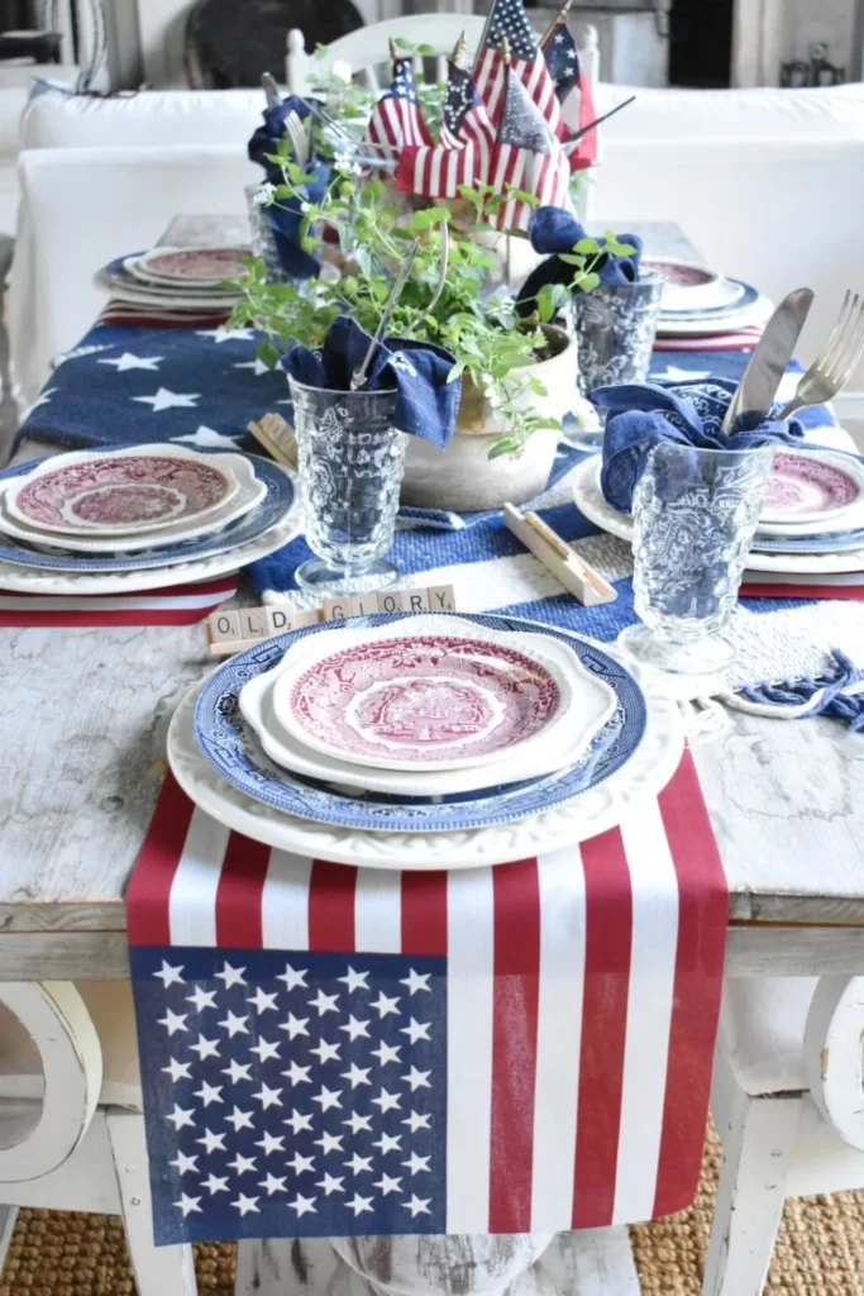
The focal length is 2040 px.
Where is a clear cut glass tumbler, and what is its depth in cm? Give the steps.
Pixel: (692, 551)
Edge pixels: (668, 670), (712, 449)
Apparent size = sqrt((712 - 668)^2 + (670 - 449)^2) = 225 px
Physical size: about 14.7 cm
Depth = focal length * physical size / apparent size = 2040 * 14.7 / 225 = 133.3 cm
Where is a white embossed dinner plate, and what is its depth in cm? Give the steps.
Pixel: (456, 843)
Edge pixels: (196, 804), (662, 789)
Apparent size = sqrt((662 - 196)^2 + (804 - 789)^2) = 466 px
Physical size: about 25.9 cm
Depth = focal length * physical size / apparent size = 2040 * 25.9 / 466 = 113.4 cm
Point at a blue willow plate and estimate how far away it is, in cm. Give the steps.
Pixel: (392, 810)
Edge pixels: (203, 748), (638, 744)
Apparent size = sqrt((638 - 203)^2 + (748 - 744)^2) = 435 px
Physical size: about 24.8 cm
Depth = focal length * physical size / apparent size = 2040 * 24.8 / 435 = 116.3 cm
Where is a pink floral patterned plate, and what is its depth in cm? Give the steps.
Pixel: (421, 701)
Edge pixels: (273, 706), (569, 696)
Apparent size = sqrt((569 - 273)^2 + (706 - 696)^2) = 296 px
Physical size: about 17.9 cm
Depth = focal length * physical size / apparent size = 2040 * 17.9 / 296 = 123.4 cm
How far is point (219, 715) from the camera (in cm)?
123.3
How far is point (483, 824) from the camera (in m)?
1.123
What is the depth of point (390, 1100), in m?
1.171
